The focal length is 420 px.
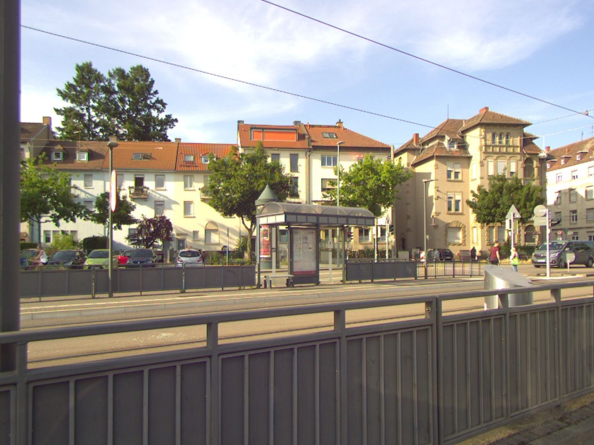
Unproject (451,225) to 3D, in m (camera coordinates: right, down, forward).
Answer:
(19.01, 0.38, 54.00)

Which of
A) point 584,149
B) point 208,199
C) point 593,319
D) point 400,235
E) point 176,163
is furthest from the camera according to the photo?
point 584,149

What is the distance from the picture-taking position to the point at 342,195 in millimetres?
41581

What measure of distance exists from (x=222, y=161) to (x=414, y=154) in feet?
97.5

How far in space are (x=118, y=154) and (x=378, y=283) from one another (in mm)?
41166

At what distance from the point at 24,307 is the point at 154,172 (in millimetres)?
40049

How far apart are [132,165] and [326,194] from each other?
72.2 ft

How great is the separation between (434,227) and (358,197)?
16107mm

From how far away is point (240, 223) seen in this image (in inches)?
1899

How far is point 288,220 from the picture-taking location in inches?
635

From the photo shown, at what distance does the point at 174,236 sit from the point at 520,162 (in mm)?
42328

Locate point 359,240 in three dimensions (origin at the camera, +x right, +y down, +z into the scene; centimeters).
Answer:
(708, 203, 4905)

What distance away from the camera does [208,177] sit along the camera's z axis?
40.0 meters

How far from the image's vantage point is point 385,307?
1063 centimetres

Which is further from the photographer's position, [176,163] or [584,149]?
[584,149]

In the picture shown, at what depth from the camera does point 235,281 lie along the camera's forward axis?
48.6ft

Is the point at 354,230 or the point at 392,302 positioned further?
the point at 354,230

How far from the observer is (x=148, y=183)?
4655cm

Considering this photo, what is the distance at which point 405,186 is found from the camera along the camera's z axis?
58208 millimetres

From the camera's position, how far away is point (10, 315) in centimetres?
841

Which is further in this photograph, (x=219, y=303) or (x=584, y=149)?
(x=584, y=149)

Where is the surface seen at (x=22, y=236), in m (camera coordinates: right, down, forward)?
(-30.04, 1.45, 43.30)

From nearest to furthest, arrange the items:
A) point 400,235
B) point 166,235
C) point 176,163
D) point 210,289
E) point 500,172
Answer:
point 210,289 < point 166,235 < point 500,172 < point 176,163 < point 400,235
